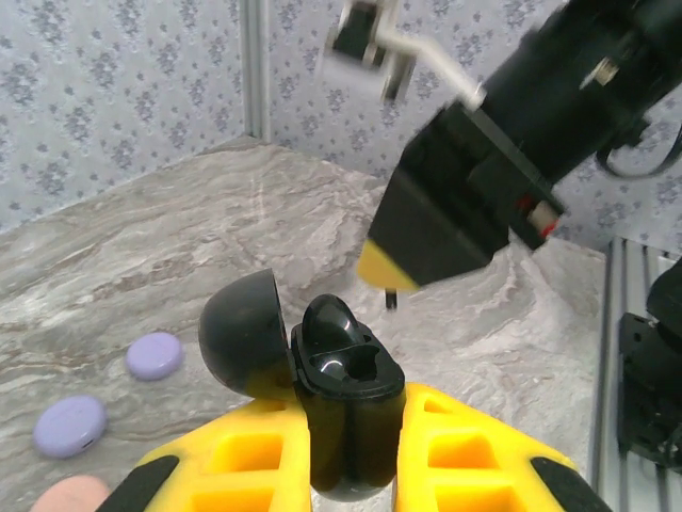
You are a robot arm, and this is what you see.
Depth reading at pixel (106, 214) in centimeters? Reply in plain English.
Approximately 59 cm.
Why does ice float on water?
Ice floats because it is less dense than liquid water.
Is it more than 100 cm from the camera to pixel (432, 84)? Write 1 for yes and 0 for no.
0
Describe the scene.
Yellow gripper fingers hold a small, glossy black case with its lid open above a marble-patterned surface. Another black robotic arm with a yellow part reaches in from the upper right. Purple and pink rounded objects lie on the left, and the walls behind have a floral pattern.
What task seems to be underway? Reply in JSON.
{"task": "handling a small black case with an open lid using robot grippers"}
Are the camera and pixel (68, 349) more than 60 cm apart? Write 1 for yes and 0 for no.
0
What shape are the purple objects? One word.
Round
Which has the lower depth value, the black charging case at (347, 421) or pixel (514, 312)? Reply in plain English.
The black charging case at (347, 421) is closer.
